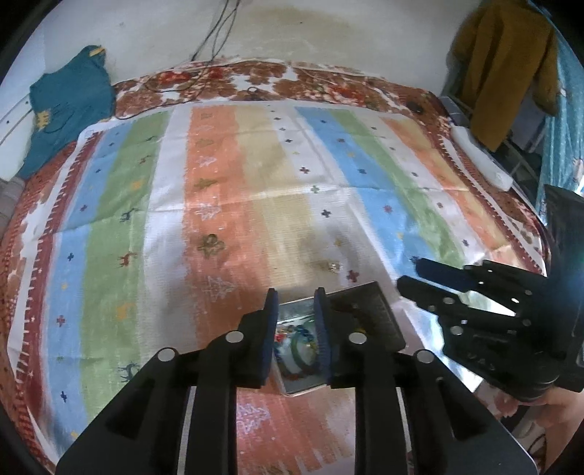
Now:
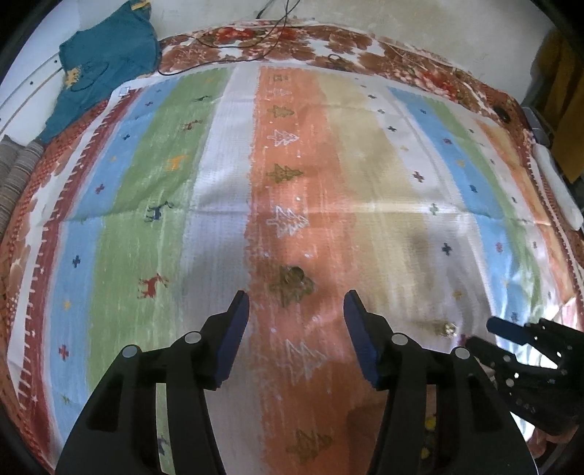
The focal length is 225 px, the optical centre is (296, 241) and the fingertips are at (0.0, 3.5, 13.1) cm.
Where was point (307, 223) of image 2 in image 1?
[220, 210]
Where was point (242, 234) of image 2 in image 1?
[180, 221]
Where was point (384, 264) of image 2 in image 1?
[273, 227]
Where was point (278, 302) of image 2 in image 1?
[202, 256]
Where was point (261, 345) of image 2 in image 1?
[192, 280]
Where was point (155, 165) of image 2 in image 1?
[123, 188]
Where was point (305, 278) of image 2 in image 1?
[219, 241]
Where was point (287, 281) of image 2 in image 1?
[208, 244]
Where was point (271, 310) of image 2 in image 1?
[198, 260]
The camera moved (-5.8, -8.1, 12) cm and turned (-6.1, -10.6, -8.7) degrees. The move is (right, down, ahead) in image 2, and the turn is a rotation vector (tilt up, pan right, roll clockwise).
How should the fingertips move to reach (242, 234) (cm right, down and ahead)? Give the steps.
In image 1: (180, 221)
Lens distortion: too large to triangulate
Depth by eye ~ 21.7 cm
Right of the camera = (x - centre x) * depth / focal length = (242 - 296) * 21.7 / 225 = -5.2 cm
Down from the camera = (y - centre y) * depth / focal length = (234 - 241) * 21.7 / 225 = -0.7 cm
Offset = (right, down, depth) - fingertips = (-5.2, -0.7, 21.7) - (0.0, 3.5, 13.1) = (-5.2, -4.2, 8.6) cm
If I closed now, would that point be between the fingertips? no
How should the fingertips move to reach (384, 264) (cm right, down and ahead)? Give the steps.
In image 1: (273, 227)
Lens distortion: too large to triangulate
Depth by eye ~ 22.0 cm
Right of the camera ~ 9.2 cm
Down from the camera ~ 2.4 cm
Offset = (right, down, depth) - fingertips = (9.2, 2.4, 22.0) - (0.0, 3.5, 13.1) = (9.2, -1.1, 8.9) cm
If I closed now, would that point be between the fingertips? no
